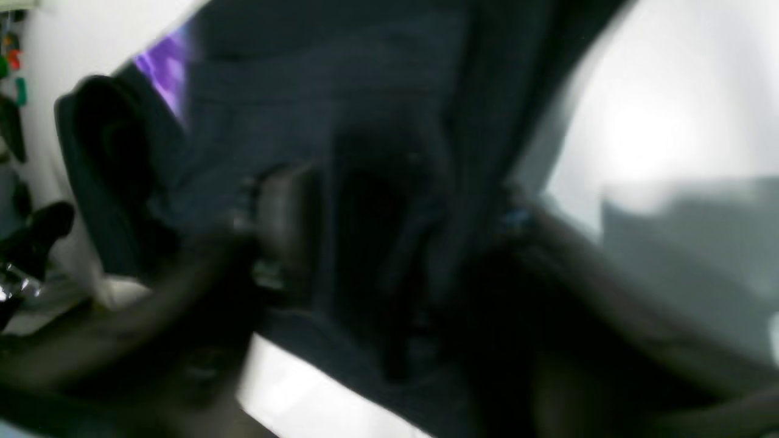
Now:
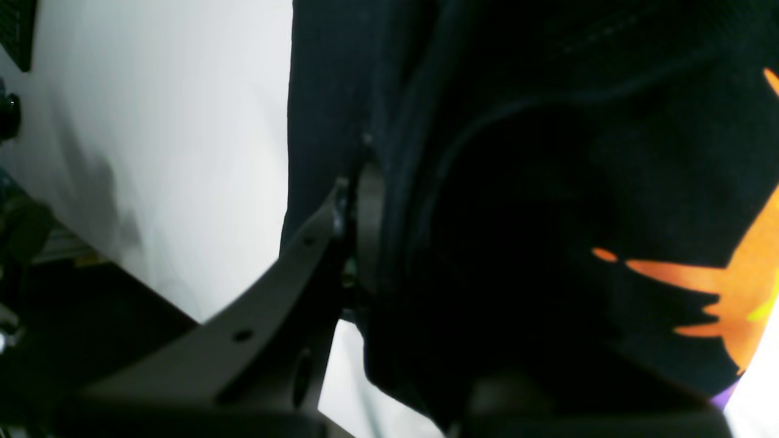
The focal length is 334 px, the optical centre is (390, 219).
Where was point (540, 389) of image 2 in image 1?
on the gripper
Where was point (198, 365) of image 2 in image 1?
on the gripper
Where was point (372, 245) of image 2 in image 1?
moved
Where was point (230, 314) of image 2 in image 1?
on the gripper
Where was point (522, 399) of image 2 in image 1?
on the gripper
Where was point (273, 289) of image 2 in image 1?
on the gripper
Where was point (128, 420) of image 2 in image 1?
on the gripper
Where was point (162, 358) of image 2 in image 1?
on the gripper
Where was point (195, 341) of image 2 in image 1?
on the gripper
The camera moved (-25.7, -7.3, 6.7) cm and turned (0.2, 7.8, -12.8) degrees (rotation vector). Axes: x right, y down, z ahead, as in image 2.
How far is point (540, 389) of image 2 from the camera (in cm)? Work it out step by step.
Same point in image 1: it moves with the camera, so can't triangulate
Estimated depth ~ 5.0 cm
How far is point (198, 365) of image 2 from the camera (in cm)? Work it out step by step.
Same point in image 1: it moves with the camera, so can't triangulate
Estimated depth ~ 5.0 cm
